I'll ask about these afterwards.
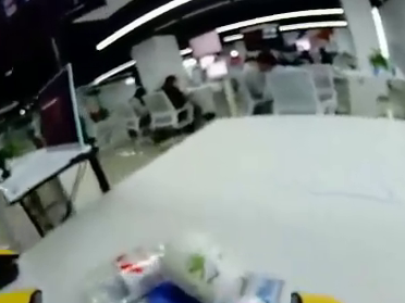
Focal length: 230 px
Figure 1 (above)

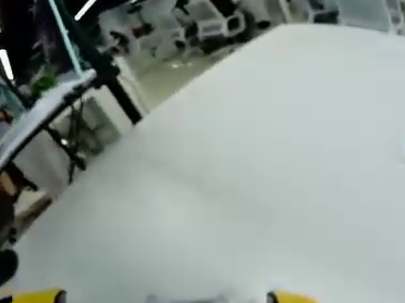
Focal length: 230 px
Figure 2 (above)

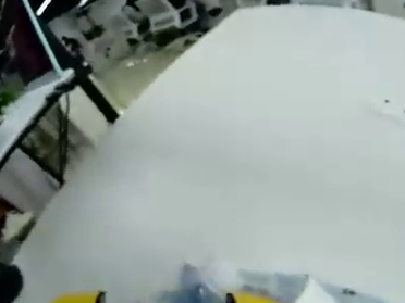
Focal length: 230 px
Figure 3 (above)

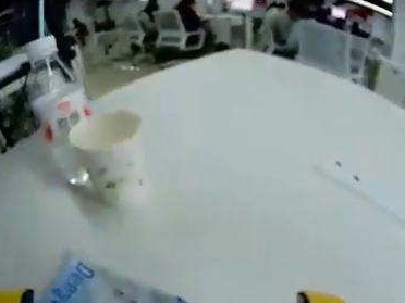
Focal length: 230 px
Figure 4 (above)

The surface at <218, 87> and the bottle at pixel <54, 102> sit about 0.37 m from each other.
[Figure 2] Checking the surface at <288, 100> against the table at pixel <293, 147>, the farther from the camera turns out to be the surface at <288, 100>.
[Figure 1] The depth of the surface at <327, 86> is 2.52 m.
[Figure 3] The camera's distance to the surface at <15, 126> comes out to 0.32 m.
